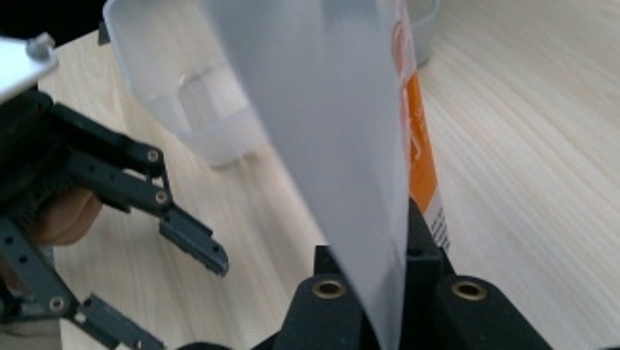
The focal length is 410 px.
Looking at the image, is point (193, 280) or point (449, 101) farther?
point (449, 101)

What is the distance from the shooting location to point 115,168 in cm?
20.3

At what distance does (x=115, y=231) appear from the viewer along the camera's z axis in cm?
32.1

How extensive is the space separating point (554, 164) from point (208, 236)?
22.8 centimetres

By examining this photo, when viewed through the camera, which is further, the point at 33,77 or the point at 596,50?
the point at 596,50

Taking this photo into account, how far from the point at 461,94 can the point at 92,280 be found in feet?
1.02

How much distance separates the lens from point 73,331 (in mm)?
279

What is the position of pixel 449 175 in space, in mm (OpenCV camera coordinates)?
(98, 1, 284)

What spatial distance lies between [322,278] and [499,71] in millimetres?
313

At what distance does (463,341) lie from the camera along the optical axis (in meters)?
0.06

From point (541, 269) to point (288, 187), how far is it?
0.578ft

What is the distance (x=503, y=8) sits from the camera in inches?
14.67

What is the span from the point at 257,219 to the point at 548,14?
307mm

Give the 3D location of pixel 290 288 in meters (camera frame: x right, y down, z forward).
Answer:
(-0.013, 0.073, 0.263)

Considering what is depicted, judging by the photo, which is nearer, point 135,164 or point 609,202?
point 135,164

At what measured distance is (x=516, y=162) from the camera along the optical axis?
27.9 cm

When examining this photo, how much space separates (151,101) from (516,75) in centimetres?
27.8

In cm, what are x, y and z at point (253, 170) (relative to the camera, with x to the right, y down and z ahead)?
(-4.3, -0.3, 32.6)

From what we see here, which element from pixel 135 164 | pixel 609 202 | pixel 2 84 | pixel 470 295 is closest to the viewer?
pixel 470 295

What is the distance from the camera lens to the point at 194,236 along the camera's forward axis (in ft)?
0.65

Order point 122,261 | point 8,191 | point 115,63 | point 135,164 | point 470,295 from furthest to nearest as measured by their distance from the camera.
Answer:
point 115,63 → point 122,261 → point 135,164 → point 8,191 → point 470,295

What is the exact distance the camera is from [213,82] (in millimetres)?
397

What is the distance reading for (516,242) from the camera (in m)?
0.25
